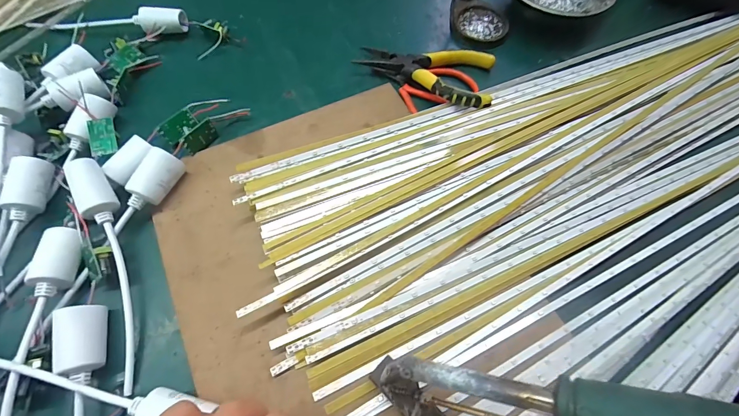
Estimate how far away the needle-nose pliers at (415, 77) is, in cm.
36.9
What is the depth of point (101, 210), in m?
0.25
